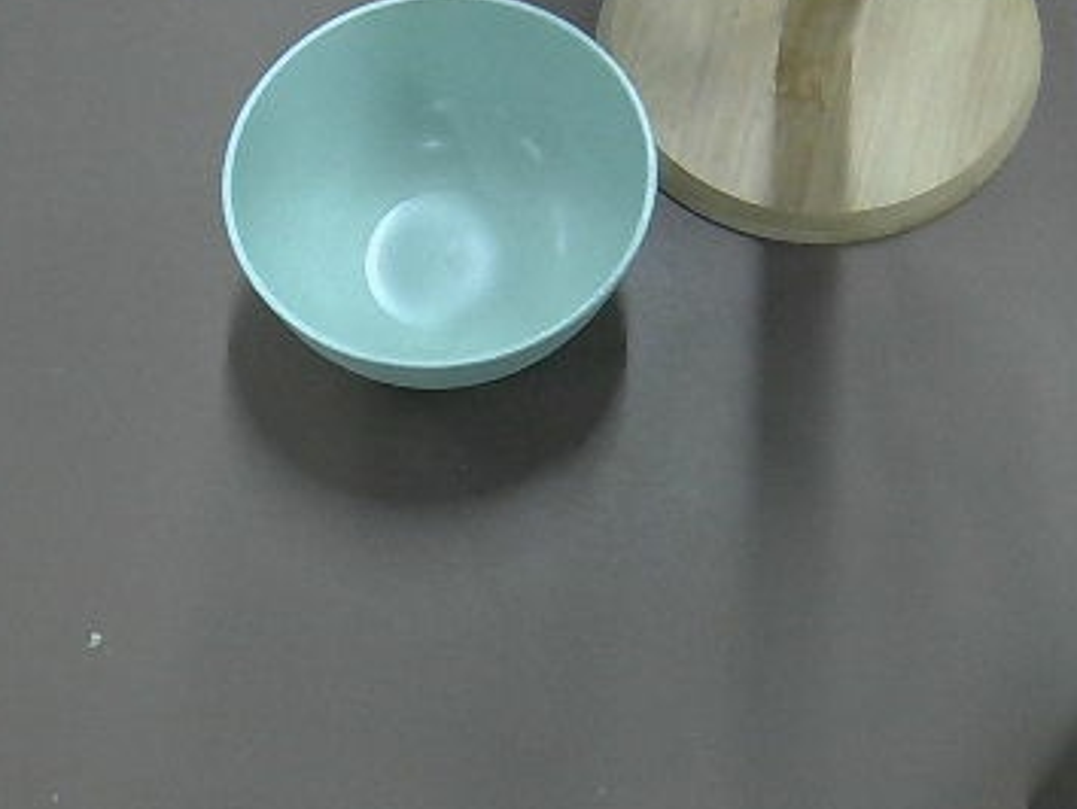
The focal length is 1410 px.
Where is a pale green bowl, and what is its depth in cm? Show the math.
Position in the image: (442, 162)
Opposite edges: (295, 327), (586, 37)
Span in pixels = sqrt((586 - 295)^2 + (327 - 37)^2) = 411 px
Physical span: about 12.9 cm
Distance from the camera = focal length * physical span / span in pixels = 1410 * 12.9 / 411 = 44.3 cm
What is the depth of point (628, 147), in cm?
43.9
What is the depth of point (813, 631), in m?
0.440
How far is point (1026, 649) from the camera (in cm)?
43.1
